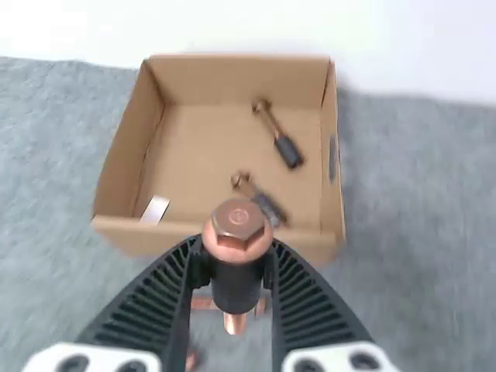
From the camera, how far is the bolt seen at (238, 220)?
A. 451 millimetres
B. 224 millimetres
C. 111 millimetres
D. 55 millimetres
C
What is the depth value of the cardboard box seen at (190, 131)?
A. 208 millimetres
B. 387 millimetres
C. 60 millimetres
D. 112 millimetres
B
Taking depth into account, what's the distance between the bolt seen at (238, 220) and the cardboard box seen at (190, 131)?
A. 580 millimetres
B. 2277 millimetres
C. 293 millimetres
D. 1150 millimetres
C
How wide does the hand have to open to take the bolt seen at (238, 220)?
16 millimetres
